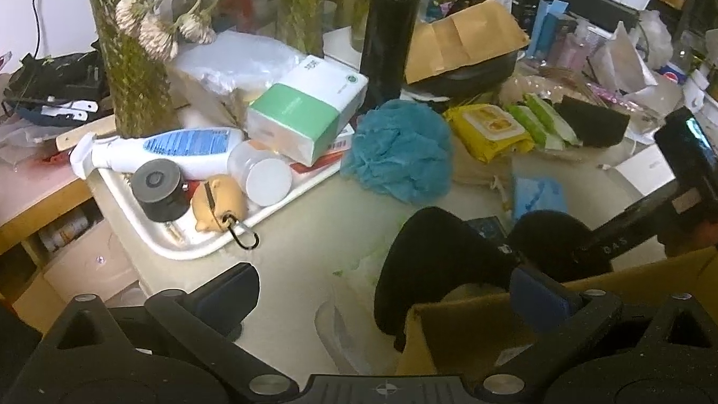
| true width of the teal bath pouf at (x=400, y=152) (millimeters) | 117 |
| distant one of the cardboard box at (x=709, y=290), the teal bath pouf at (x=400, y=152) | teal bath pouf |
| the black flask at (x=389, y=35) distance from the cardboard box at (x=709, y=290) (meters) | 0.453 |
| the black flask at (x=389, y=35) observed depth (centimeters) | 48.7 |
